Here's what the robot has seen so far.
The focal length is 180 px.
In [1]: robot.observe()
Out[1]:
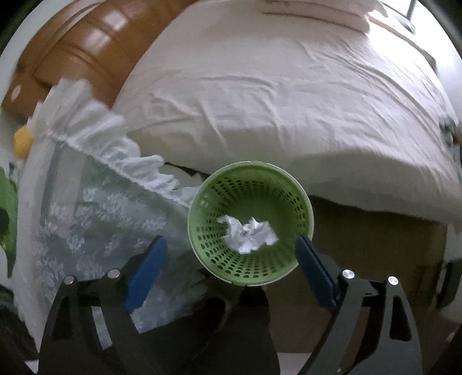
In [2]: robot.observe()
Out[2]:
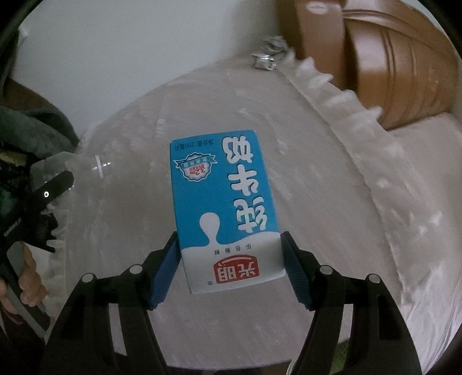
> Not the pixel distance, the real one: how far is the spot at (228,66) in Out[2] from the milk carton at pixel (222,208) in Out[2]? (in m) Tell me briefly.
Estimated: 0.431 m.
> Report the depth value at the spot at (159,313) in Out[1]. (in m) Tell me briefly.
0.424 m from the camera.
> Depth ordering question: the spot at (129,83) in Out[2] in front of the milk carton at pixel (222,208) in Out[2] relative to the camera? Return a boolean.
False
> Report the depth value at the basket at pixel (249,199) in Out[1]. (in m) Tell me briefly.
0.599 m.
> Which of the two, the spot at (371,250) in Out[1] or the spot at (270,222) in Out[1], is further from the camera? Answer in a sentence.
My answer is the spot at (371,250) in Out[1].
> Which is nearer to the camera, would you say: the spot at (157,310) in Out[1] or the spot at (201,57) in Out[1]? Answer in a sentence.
The spot at (157,310) in Out[1] is closer to the camera.
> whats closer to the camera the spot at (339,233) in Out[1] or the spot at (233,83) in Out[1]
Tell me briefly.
The spot at (233,83) in Out[1].
